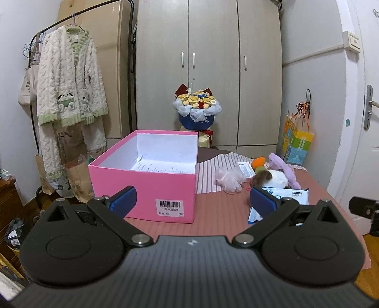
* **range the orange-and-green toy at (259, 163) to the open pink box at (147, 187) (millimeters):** 361
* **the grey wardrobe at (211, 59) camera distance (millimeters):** 1069
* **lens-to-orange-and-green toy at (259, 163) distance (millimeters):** 513
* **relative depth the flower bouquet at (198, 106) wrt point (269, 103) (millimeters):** -273
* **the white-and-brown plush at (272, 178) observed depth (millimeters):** 340
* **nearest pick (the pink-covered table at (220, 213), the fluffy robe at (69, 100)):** pink-covered table
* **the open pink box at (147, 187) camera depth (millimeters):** 291
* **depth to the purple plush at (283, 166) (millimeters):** 382
